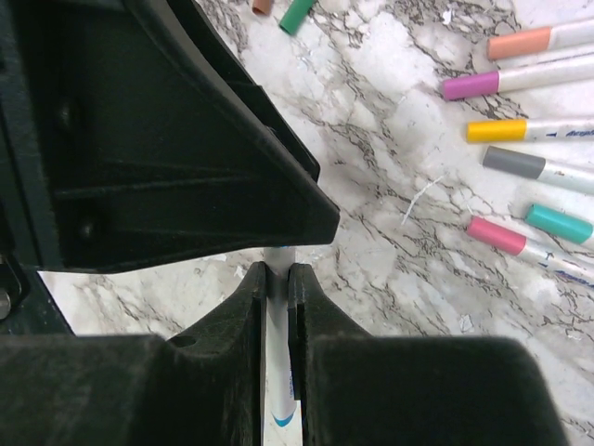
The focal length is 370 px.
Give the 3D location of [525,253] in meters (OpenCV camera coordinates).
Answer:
(0.127, 0.016, 0.203)

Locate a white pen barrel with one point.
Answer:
(279, 373)

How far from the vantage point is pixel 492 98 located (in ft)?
0.720

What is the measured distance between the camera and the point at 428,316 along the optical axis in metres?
0.231

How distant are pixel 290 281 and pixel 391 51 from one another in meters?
0.191

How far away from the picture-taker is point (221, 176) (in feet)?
0.324

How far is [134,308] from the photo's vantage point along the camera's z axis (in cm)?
31.5

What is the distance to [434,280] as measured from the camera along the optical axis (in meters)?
0.230

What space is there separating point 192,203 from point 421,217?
0.170 m

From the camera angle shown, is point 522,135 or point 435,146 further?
point 435,146

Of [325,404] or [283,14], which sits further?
[283,14]

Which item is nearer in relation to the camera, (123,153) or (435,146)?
(123,153)

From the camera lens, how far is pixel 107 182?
8.6cm

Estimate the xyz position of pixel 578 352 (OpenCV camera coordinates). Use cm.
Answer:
(15.7, 7.2, 20.3)

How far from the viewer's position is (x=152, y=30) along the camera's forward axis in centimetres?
7.1

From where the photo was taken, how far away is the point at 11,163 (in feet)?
0.240

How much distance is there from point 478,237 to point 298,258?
0.387ft

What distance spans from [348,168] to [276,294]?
13.4 cm
